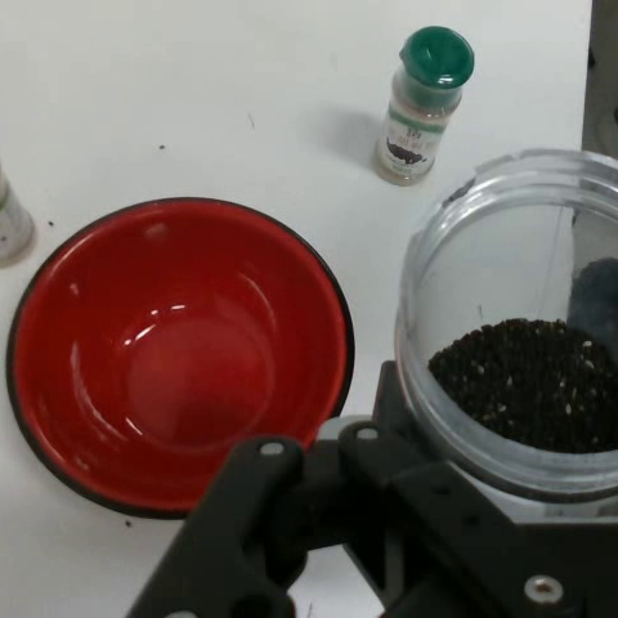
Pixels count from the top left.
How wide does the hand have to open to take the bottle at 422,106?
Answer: 3.3 cm.
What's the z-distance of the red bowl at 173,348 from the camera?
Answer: 41.6 cm.
